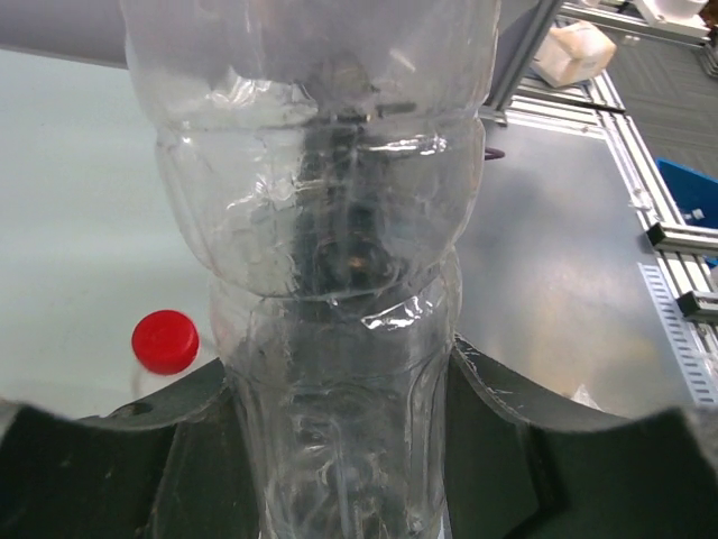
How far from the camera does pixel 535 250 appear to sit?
612 millimetres

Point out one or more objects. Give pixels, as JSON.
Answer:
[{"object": "clear bottle", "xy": [337, 281]}]

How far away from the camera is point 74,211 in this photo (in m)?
0.508

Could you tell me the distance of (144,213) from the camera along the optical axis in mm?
525

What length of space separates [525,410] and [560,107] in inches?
35.32

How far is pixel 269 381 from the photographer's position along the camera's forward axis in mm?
97

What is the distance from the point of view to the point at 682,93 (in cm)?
269.5

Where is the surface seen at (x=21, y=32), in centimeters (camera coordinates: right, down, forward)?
(-53.4, -37.7, 68.2)

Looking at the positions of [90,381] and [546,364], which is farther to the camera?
[546,364]

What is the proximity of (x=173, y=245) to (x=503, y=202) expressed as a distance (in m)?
0.459

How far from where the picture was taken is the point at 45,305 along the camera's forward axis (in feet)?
1.455

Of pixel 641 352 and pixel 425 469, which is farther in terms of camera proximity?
pixel 641 352

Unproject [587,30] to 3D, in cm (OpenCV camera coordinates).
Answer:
(43.5, -46.9, 84.1)

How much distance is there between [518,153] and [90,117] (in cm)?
64.4

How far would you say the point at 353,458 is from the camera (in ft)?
0.339

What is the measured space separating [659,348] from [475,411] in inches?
24.09

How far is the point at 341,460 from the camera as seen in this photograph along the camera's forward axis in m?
0.103

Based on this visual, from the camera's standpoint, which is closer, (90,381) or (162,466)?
(162,466)
